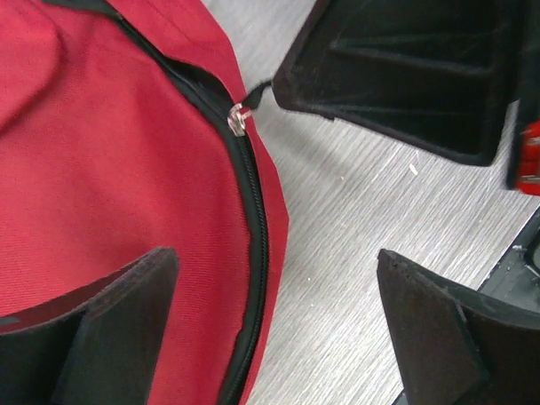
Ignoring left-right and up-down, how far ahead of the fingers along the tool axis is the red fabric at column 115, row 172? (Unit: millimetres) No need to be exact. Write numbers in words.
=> Fifty-five millimetres
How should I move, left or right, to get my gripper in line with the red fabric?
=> Left
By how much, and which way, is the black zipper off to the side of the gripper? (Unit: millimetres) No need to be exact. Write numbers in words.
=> Left: thirty-three millimetres
